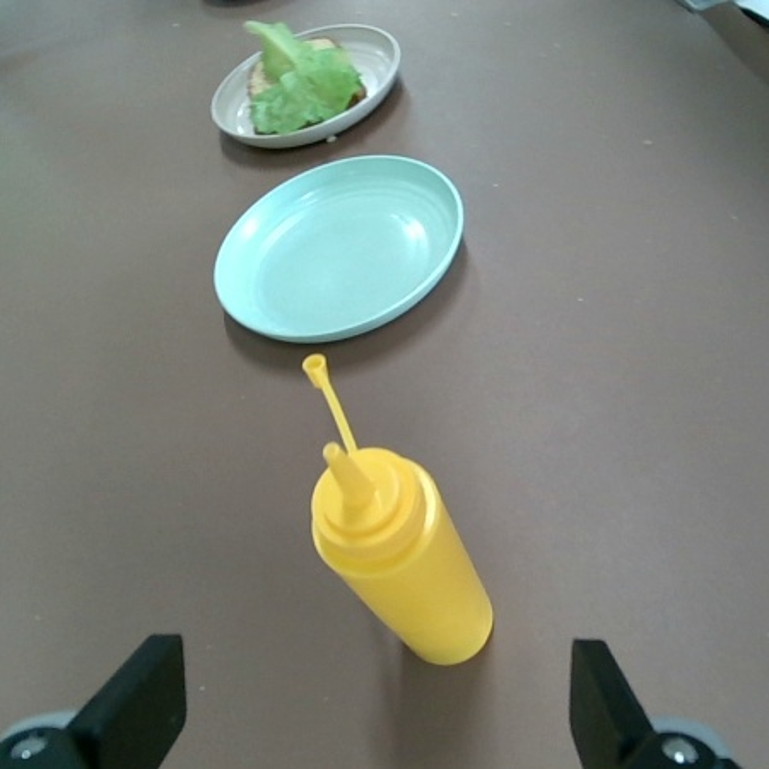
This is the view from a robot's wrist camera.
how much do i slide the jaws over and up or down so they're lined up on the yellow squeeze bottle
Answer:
Left: 0.4 centimetres and up: 1.5 centimetres.
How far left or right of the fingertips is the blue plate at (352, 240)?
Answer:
Left: 4.6 centimetres.
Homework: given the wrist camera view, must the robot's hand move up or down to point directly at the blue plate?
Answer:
Up.
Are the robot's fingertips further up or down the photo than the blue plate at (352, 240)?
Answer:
Down.
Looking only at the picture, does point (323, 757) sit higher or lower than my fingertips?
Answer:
Lower.
